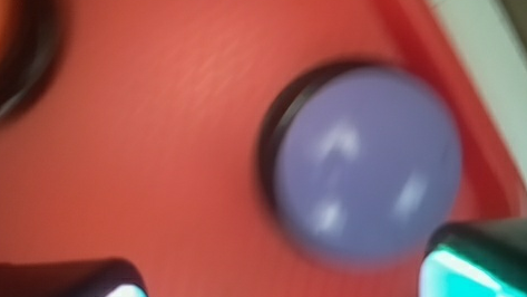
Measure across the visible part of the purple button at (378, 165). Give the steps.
True size ≈ 7.2 cm
Edge pixels: (272, 156), (459, 173)
Apparent size = √((459 − 272)² + (173 − 156)²) = 188 px
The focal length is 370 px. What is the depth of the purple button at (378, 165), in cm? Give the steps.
Distance = focal length × true size ÷ apparent size = 370 × 7.2 ÷ 188 = 14.2 cm
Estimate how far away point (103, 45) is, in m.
0.158
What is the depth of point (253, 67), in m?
0.169
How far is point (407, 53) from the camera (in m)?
0.169
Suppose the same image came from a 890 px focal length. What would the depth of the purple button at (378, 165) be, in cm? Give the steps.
Distance = focal length × true size ÷ apparent size = 890 × 7.2 ÷ 188 = 34.1 cm
